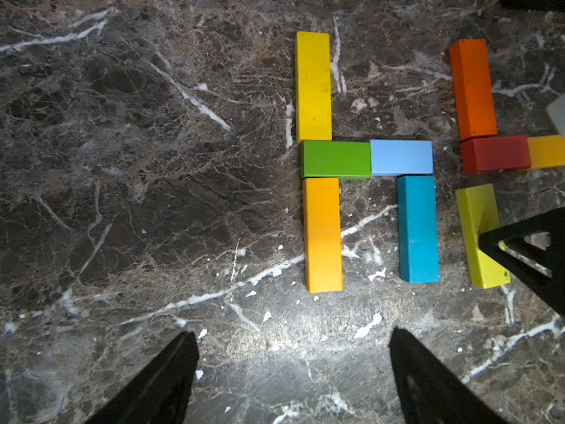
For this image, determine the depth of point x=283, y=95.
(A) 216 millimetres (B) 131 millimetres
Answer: (A)
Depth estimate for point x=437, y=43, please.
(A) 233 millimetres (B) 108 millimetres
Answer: (A)
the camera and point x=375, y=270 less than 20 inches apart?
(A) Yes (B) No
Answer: (A)
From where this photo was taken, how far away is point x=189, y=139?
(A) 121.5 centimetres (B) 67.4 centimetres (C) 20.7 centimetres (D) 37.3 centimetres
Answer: (C)
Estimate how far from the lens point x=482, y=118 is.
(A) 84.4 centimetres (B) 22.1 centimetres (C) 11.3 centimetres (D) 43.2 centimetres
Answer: (B)
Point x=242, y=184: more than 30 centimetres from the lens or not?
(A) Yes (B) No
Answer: (B)
